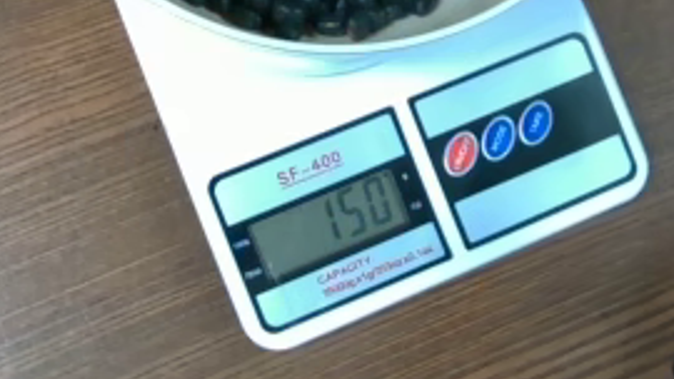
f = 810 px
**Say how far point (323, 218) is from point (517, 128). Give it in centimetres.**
7.4 cm

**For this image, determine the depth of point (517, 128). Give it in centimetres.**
28.0 cm

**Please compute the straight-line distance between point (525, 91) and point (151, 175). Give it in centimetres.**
13.5 cm

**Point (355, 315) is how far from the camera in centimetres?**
27.6 cm

